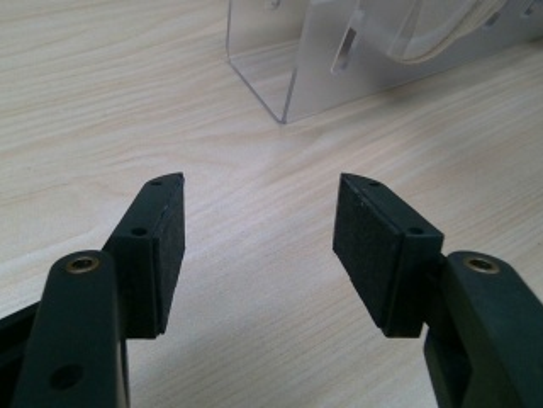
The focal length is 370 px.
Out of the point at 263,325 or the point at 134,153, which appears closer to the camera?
the point at 263,325

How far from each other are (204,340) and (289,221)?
0.064 meters

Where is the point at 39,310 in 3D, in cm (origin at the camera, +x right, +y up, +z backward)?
(-3.8, -1.8, -5.7)

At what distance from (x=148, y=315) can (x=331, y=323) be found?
8.7cm

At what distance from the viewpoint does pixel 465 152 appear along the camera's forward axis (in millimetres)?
215

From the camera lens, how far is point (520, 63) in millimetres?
276

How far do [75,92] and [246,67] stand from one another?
101mm

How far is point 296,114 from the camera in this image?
202mm

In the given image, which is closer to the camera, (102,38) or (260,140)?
(260,140)

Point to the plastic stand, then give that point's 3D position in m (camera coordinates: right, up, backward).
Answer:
[277,77], at (0.003, 0.077, -0.225)

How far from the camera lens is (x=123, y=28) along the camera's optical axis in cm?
23.4

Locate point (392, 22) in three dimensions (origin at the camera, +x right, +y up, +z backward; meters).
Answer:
(0.058, 0.087, -0.182)

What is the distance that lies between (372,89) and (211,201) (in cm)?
12.3

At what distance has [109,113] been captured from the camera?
0.190 m

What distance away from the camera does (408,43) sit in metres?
0.195

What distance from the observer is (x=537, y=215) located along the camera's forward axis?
0.196m

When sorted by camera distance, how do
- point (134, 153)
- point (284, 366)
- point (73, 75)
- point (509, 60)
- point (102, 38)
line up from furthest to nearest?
point (509, 60), point (102, 38), point (73, 75), point (134, 153), point (284, 366)

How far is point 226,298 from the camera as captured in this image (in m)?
0.145
